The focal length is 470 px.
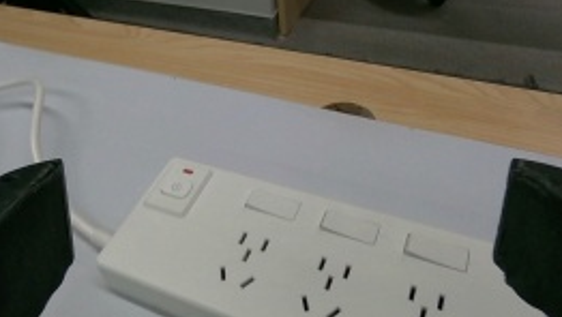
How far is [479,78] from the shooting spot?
1460 mm

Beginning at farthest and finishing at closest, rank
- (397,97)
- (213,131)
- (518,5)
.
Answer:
(518,5) → (397,97) → (213,131)

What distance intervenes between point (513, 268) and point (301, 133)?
0.257m

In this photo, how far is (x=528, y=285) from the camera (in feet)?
0.291

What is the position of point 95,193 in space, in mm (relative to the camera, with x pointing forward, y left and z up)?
(311, 128, -24)

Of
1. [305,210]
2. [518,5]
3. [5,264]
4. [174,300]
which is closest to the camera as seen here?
[5,264]

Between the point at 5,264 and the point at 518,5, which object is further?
the point at 518,5

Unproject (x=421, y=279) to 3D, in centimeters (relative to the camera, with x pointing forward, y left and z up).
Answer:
(23.1, -6.7, -5.8)

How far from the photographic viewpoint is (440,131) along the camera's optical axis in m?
0.374

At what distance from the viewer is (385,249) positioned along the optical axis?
243 millimetres

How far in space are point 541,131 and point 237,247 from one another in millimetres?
259

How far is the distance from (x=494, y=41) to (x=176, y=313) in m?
1.617

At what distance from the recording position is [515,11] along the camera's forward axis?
172.1 centimetres

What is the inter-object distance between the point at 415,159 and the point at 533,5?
1.736m

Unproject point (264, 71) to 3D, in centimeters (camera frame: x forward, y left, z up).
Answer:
(44.1, 1.6, 8.2)

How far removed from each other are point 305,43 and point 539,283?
5.266 feet

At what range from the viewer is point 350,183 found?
31.0 cm

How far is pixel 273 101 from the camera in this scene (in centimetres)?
37.3

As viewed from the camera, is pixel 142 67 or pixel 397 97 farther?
pixel 142 67

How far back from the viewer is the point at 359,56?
1564 millimetres

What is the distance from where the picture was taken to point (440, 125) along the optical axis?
37.9cm

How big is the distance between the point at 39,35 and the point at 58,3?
41.38 inches
